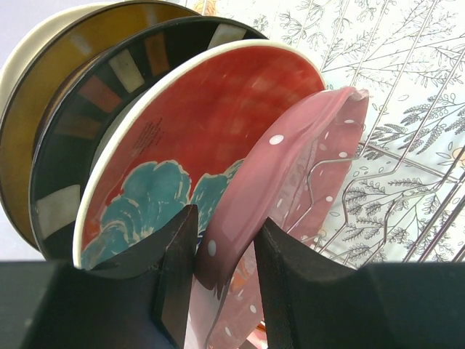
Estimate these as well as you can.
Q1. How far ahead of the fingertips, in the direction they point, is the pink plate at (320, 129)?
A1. 1.7 centimeters

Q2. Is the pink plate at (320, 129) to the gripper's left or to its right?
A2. right

